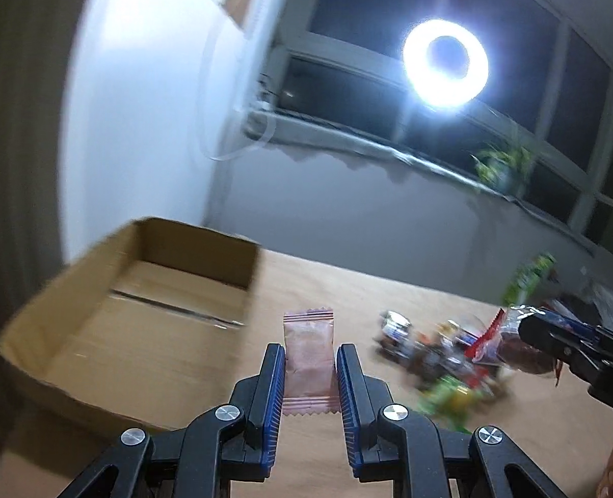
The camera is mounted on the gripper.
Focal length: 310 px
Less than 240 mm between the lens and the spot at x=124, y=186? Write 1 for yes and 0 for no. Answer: 0
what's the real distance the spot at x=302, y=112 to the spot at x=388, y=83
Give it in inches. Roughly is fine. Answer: 19 in.
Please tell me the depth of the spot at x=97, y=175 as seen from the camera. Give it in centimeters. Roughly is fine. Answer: 26 cm.
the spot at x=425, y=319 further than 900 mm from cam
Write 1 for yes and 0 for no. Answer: 0
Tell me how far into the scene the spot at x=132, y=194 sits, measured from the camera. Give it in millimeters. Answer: 360 mm.
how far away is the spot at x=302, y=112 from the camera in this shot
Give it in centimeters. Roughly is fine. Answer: 153 cm.
